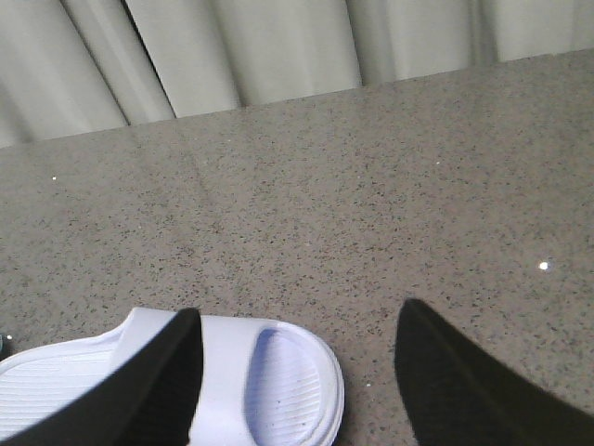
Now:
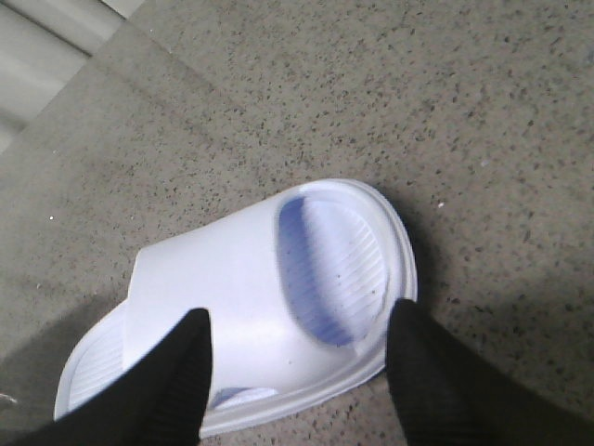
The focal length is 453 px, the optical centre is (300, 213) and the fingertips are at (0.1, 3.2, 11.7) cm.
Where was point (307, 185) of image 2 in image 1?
[284, 323]
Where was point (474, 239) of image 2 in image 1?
[382, 420]
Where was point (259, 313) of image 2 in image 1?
[219, 400]
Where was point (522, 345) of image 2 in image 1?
out of view
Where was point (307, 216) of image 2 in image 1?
[272, 345]
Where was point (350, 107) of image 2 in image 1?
[330, 283]
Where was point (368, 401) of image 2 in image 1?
out of view
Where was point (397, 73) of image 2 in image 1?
[371, 279]
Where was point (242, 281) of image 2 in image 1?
[215, 370]
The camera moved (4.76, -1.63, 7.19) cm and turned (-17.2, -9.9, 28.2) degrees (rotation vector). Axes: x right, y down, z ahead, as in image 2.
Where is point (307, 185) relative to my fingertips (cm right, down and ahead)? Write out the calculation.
In image 1: (284, 323)
Lens distortion: small
Without the rotation = (284, 323) rotated by (17.2, 9.9, -28.2) degrees = (380, 166)
Shift in x = 380 - 307 = 73 px
Pixels from centre = 380 - 300 = 80 px
Depth = (focal length * move right - pixels from centre * move ahead) / shift = (453 * 4.76 - 80 * 7.19) / 73 = (2156.28 - 575.2) / 73 = 1581.08 / 73 = 21.7 cm
Right of the camera = (x - centre x) * depth / focal length = (307 - 300) * 21.7 / 453 = 0.3 cm
Down from the camera = (y - centre y) * depth / focal length = (185 - 213) * 21.7 / 453 = -1.3 cm
From the fingertips = (right, down, depth) - fingertips = (0.3, -1.3, 21.7) - (0.1, 3.2, 11.7) = (0.2, -4.5, 10.0) cm
Between the fingers? no
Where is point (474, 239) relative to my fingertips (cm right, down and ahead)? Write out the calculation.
In image 1: (382, 420)
Lens distortion: small
Without the rotation = (382, 420) rotated by (17.2, 9.9, -28.2) degrees = (511, 204)
Shift in x = 511 - 474 = 37 px
Pixels from centre = 511 - 300 = 211 px
Depth = (focal length * move right - pixels from centre * move ahead) / shift = (453 * 4.76 - 211 * 7.19) / 37 = (2156.28 - 1517.09) / 37 = 639.19 / 37 = 17.3 cm
Right of the camera = (x - centre x) * depth / focal length = (474 - 300) * 17.3 / 453 = 6.6 cm
Down from the camera = (y - centre y) * depth / focal length = (239 - 213) * 17.3 / 453 = 1.0 cm
From the fingertips = (right, down, depth) - fingertips = (6.6, 1.0, 17.3) - (0.1, 3.2, 11.7) = (6.5, -2.2, 5.6) cm
Between the fingers? no
